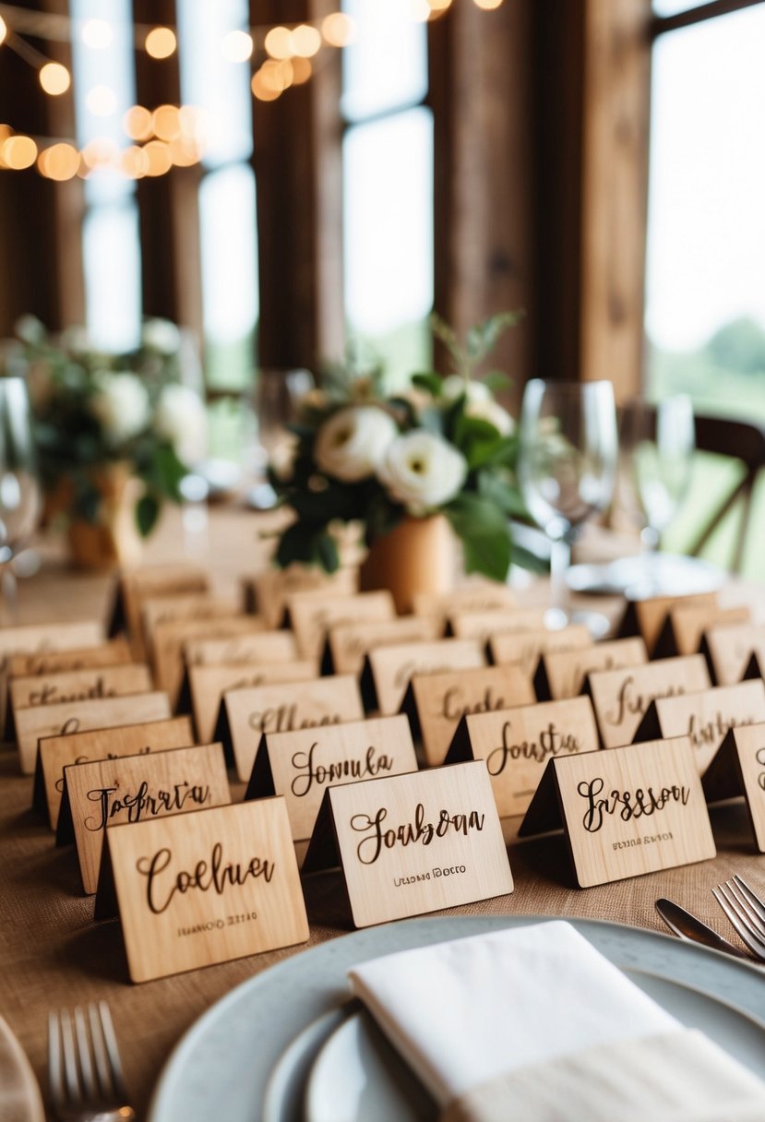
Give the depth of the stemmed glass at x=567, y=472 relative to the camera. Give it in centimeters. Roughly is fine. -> Around 123 centimeters.
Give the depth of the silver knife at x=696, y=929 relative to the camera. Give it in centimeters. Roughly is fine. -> Around 82 centimeters.
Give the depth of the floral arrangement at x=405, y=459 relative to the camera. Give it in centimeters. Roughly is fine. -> Around 122 centimeters.
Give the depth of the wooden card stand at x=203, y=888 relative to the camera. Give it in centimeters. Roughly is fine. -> Around 81 centimeters.
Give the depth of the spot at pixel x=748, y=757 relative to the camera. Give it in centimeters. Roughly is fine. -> Around 91 centimeters.
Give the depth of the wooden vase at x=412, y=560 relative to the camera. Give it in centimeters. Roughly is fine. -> Around 128 centimeters.
